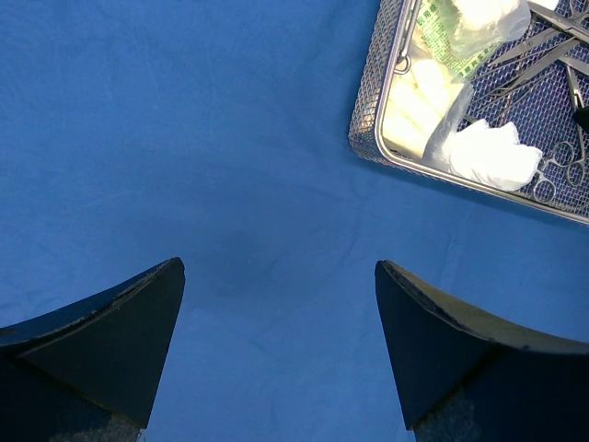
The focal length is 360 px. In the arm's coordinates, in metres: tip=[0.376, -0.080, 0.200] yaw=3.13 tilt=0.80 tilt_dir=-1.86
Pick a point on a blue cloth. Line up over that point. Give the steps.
Blue cloth: at (175, 128)
Where the gripper would land: (236, 219)
Error right in the image ~ -0.050 m
Error up in the image ~ 0.077 m
Image right, in the arm's axes = (cos(yaw), sin(yaw)) = (cos(3.13), sin(3.13)) = (-1.000, 0.012)
Image up, in the arm's axes = (-sin(yaw), cos(yaw)) = (-0.012, -1.000)
Move = error right * image right + error up * image up = -0.050 * (-1.000, 0.012) + 0.077 * (-0.012, -1.000) = (0.049, -0.078) m
Target = tip + move = (0.376, -0.080) + (0.049, -0.078) = (0.425, -0.158) m
Distance to move = sqrt(0.049**2 + (-0.078)**2) = 0.092 m
Lined up before the move (within 0.02 m)? 0.092 >= 0.02, so no
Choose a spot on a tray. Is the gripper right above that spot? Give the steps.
Tray: at (543, 115)
Where the gripper would land: (236, 219)
Error right in the image ~ 0.324 m
Error up in the image ~ 0.105 m
Image right, in the arm's axes = (cos(yaw), sin(yaw)) = (cos(3.13), sin(3.13)) = (-1.000, 0.012)
Image up, in the arm's axes = (-sin(yaw), cos(yaw)) = (-0.012, -1.000)
Move = error right * image right + error up * image up = 0.324 * (-1.000, 0.012) + 0.105 * (-0.012, -1.000) = (-0.325, -0.101) m
Target = tip + move = (0.376, -0.080) + (-0.325, -0.101) = (0.051, -0.181) m
Distance to move = sqrt((-0.325)**2 + (-0.101)**2) = 0.340 m
Lined up (within 0.02 m)? 0.340 >= 0.02, so no
